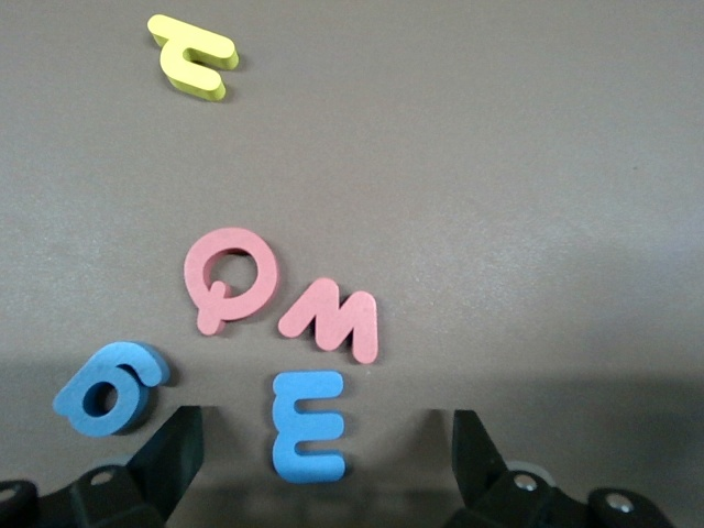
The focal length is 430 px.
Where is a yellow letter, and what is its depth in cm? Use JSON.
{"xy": [189, 44], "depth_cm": 15.9}
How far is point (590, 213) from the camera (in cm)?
17.0
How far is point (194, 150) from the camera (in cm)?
16.2
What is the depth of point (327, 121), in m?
0.17
